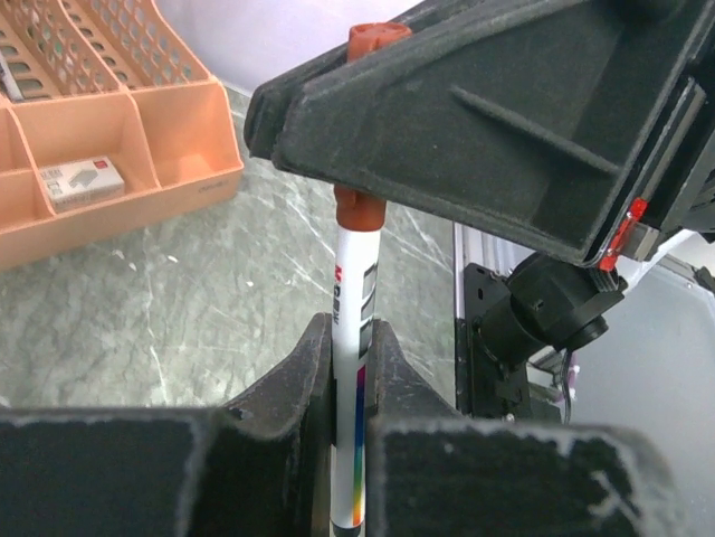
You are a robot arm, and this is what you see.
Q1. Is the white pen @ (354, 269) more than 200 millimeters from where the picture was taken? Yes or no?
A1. No.

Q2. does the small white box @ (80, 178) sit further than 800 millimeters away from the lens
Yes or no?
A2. No.

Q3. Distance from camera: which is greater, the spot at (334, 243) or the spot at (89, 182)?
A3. The spot at (334, 243).

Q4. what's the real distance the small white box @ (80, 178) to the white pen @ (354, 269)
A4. 338 millimeters.

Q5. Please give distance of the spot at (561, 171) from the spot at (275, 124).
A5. 66 millimeters.

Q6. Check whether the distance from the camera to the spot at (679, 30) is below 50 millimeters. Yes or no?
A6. No.

